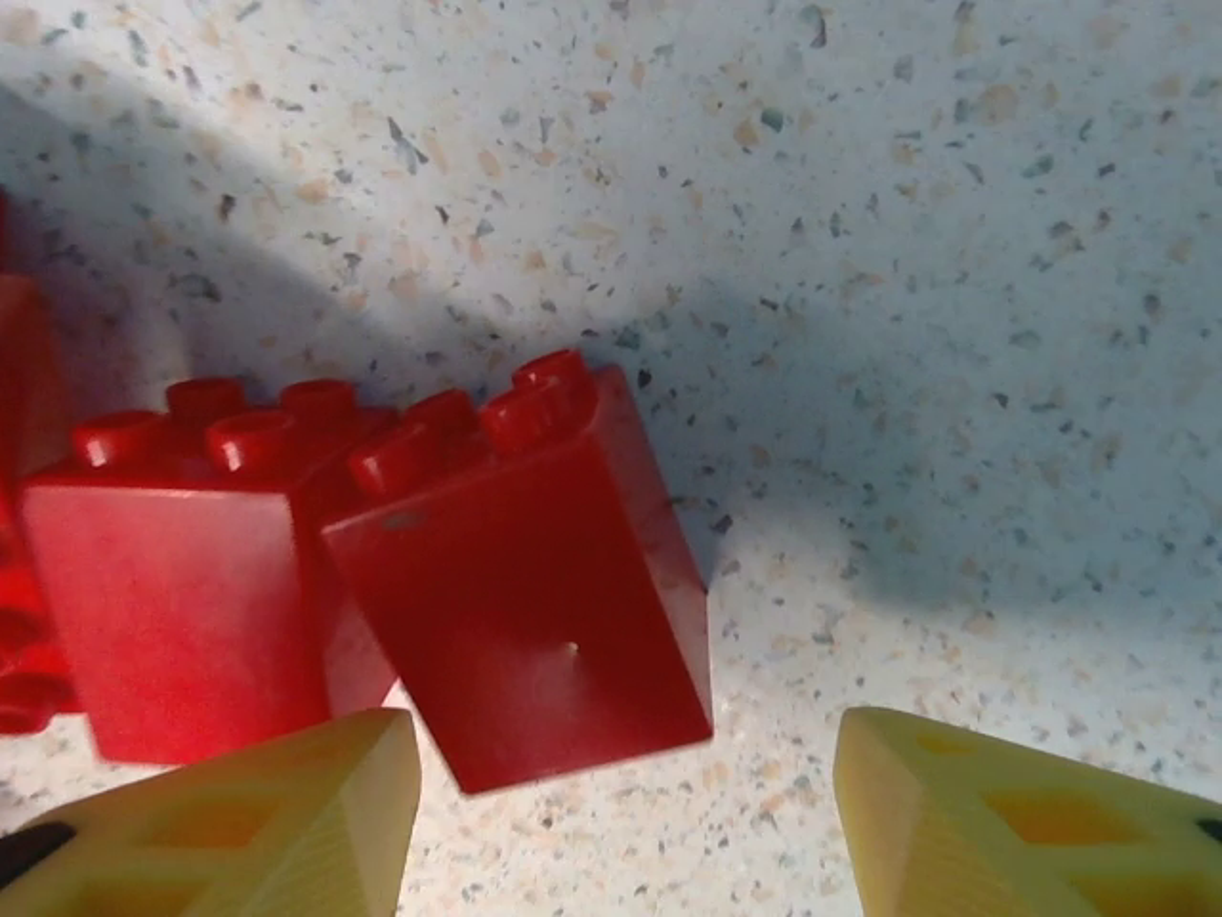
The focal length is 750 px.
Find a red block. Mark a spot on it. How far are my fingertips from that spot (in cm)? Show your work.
Where the fingertips would meet: at (624, 744), depth ≈ 9.3 cm
Red block: at (535, 593), depth ≈ 7.8 cm
Forward = object depth − fingertip depth = 7.8 − 9.3 = -1.5 cm
Right of the fingertips ≈ -1.0 cm
Down from the fingertips ≈ -2.1 cm
Straight-line distance = √(forward² + right² + down²) = √((-1.5)² + (-1.0)² + (-2.1)²) = 2.8 cm
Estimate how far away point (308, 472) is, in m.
0.080
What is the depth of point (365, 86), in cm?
9.1
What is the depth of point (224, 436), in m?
0.080
